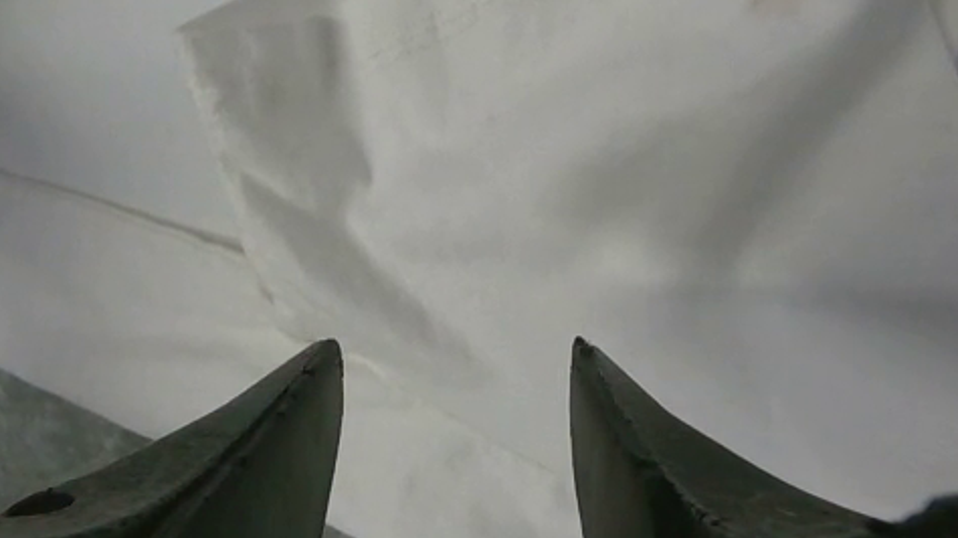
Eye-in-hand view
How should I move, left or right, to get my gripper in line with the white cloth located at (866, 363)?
right
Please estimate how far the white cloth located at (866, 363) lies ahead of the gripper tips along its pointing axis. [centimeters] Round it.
1
